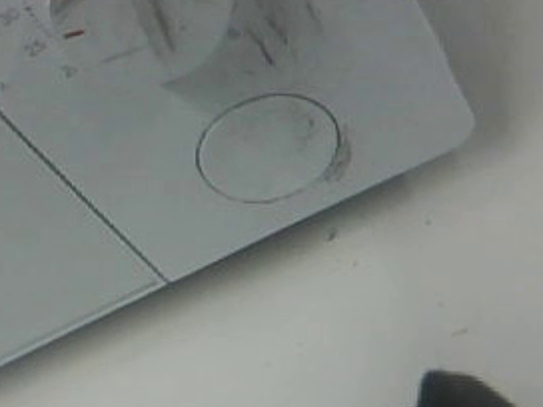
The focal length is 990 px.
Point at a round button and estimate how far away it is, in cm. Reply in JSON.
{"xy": [272, 146], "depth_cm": 24.6}
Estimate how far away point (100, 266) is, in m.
0.27
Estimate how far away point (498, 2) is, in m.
0.31
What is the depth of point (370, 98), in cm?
23.9
